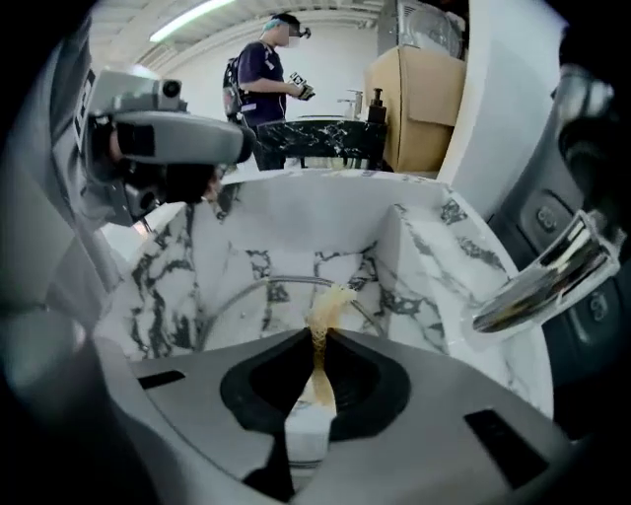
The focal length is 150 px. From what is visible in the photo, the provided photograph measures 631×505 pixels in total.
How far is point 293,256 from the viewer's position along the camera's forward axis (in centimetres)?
31.8

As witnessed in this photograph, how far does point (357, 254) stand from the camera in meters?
0.325

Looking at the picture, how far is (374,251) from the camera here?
1.028 ft

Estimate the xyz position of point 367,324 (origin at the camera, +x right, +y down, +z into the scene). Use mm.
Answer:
(83, 117, 232)

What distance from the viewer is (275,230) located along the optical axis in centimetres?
28.2

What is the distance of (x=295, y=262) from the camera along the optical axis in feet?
1.011

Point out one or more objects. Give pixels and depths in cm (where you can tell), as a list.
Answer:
- round glass pot lid (261, 301)
- rectangular stone sink (414, 247): 16.6 cm
- tan scrubbing sponge (328, 301)

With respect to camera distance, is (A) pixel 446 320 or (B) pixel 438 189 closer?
(A) pixel 446 320

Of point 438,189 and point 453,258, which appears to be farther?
point 438,189

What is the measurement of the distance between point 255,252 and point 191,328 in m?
0.200

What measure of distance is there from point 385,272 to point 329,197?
16.1cm

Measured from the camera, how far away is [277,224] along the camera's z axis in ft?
0.884

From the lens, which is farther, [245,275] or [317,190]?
[245,275]

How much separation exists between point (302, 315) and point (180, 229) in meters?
0.233

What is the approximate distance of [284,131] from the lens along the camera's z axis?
1.588 ft

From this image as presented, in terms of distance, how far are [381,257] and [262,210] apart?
23.7cm

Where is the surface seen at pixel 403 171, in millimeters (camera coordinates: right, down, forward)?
(362, -355, 531)

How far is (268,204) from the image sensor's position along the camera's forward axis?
23.4cm
